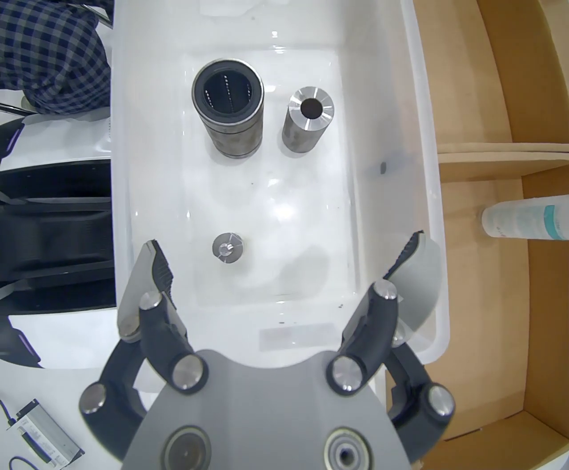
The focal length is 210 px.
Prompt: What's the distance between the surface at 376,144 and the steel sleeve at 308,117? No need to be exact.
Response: ~6cm

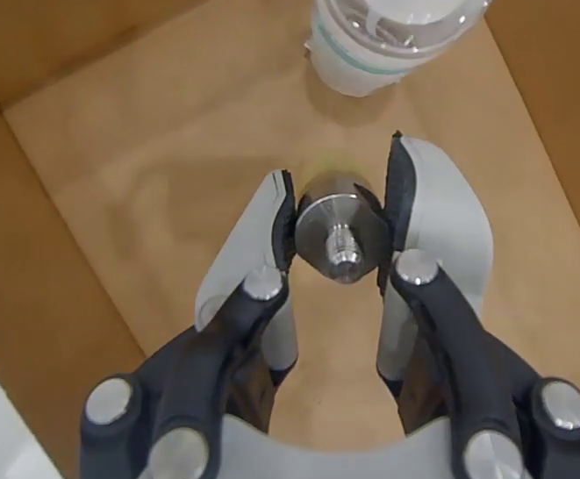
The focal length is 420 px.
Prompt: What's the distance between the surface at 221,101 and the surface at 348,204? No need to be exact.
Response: ~10cm

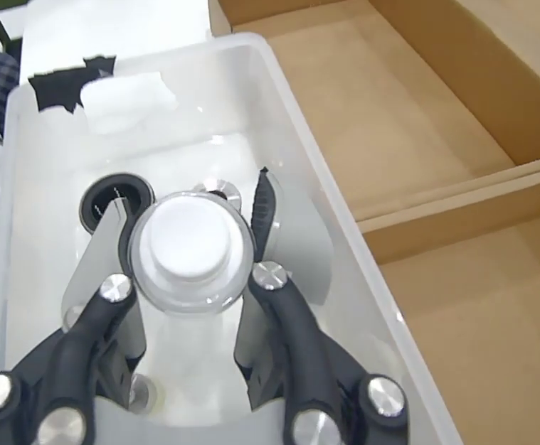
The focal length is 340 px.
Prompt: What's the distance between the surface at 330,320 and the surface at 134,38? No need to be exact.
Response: ~40cm

